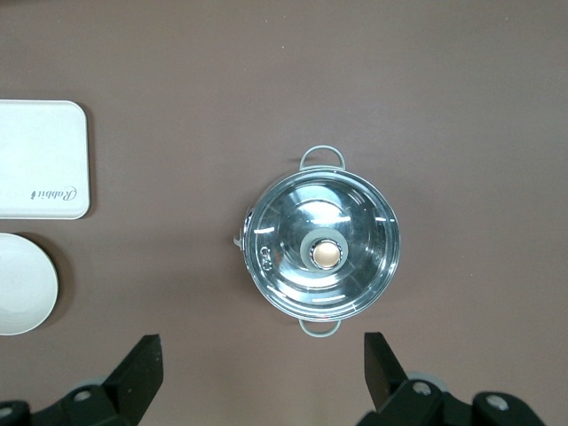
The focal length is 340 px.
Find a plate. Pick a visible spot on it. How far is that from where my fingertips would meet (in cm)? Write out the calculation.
Where the fingertips would meet: at (263, 339), depth ≈ 16.4 cm
Plate: at (28, 275), depth ≈ 66.3 cm
Ahead = object depth − fingertip depth = 66.3 − 16.4 = 49.9 cm
Right of the fingertips ≈ -49.1 cm
Down from the fingertips ≈ 6.0 cm
Total distance = √(ahead² + right² + down²) = √(49.9² + (-49.1)² + 6.0²) = 70.3 cm
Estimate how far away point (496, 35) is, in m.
0.63
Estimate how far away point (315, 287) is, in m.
0.61
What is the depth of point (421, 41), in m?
0.63
